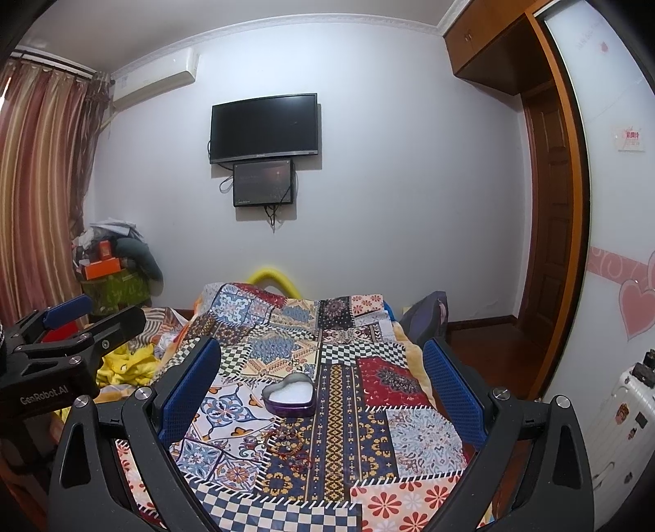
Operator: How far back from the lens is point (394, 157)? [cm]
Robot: The z-distance from the camera to point (394, 157) is 150 centimeters.
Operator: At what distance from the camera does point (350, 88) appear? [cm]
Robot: The distance between the lens and point (350, 88) is 139 centimeters.
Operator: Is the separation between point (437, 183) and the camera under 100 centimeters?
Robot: no
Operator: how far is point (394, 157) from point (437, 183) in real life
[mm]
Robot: A string stretched from point (437, 183) to point (394, 157) would measure 349 millimeters.
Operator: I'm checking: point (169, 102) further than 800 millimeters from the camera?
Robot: yes
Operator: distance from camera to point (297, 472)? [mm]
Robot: The depth of point (297, 472) is 271 millimeters.
